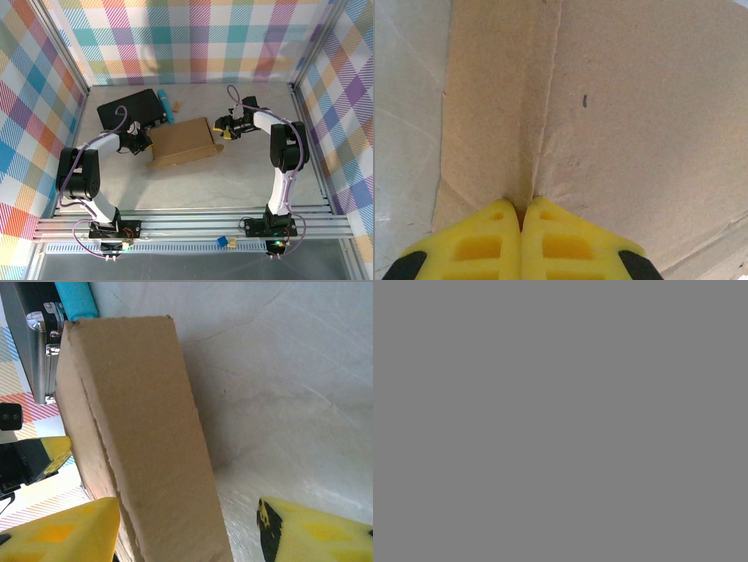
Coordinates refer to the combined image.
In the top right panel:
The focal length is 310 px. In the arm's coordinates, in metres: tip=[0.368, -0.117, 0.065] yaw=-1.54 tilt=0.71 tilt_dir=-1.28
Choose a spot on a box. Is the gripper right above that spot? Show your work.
Box: at (624, 87)
Spot straight below the gripper: (483, 190)
Error right in the picture ≈ 0.046 m
Error up in the picture ≈ 0.035 m
Picture right, in the arm's axes = (cos(yaw), sin(yaw)) = (cos(-1.54), sin(-1.54)) = (0.031, -1.000)
Picture up, in the arm's axes = (-sin(yaw), cos(yaw)) = (1.000, 0.031)
Move = error right × picture right + error up × picture up = 0.046 × (0.031, -1.000) + 0.035 × (1.000, 0.031) = (0.036, -0.045) m
Goal = tip + move = (0.368, -0.117) + (0.036, -0.045) = (0.404, -0.162) m
Distance to move = √(0.036² + (-0.045)²) = 0.058 m
Lined up (within 0.02 m)? 0.058 ≥ 0.02, so no
